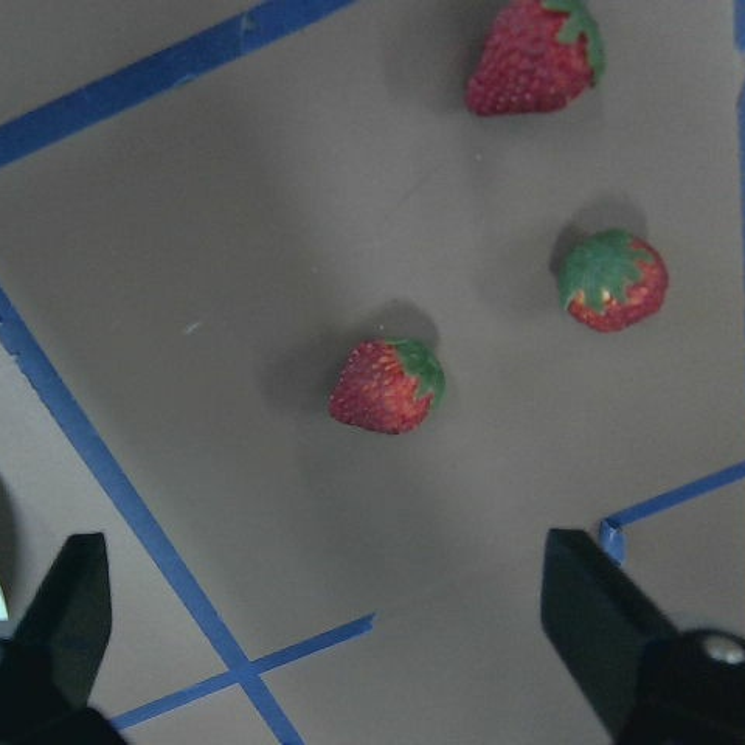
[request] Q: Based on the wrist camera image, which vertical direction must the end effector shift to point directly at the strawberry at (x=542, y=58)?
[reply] Up from the camera's view.
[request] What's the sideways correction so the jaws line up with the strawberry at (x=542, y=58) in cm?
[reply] Probably 5.4 cm right.
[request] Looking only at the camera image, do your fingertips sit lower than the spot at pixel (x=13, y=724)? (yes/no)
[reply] No.
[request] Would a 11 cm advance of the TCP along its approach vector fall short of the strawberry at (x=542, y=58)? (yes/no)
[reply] No
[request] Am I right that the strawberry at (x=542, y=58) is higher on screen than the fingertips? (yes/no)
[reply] Yes.
